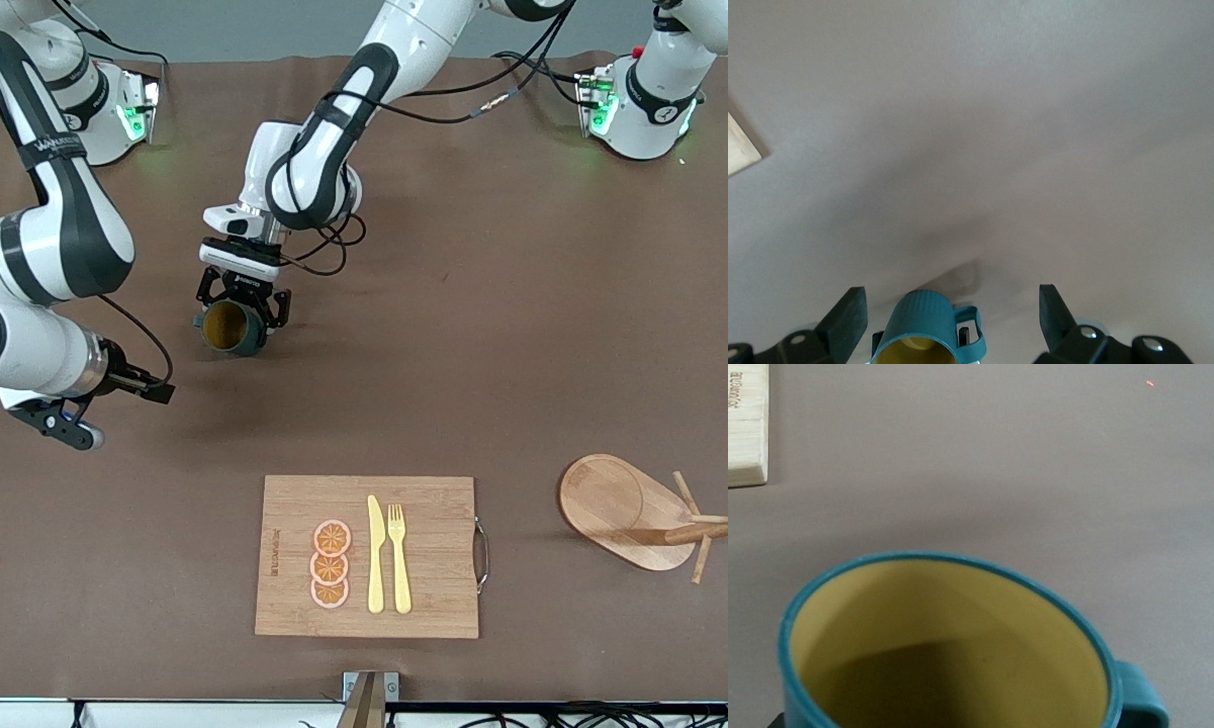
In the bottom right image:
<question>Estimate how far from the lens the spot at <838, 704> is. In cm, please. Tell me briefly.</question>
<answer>Measured from the camera, the spot at <838, 704> is 13.5 centimetres away.</answer>
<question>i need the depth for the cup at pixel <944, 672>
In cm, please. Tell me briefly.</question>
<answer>The cup at pixel <944, 672> lies at roughly 14.5 centimetres from the camera.</answer>
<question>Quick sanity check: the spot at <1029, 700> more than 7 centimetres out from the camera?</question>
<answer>Yes</answer>
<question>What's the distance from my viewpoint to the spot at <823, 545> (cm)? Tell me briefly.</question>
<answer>The estimated depth of the spot at <823, 545> from the camera is 26.6 centimetres.</answer>
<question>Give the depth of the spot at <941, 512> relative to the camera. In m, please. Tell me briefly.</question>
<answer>The spot at <941, 512> lies at roughly 0.301 metres from the camera.</answer>
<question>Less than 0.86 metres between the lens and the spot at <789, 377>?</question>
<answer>Yes</answer>
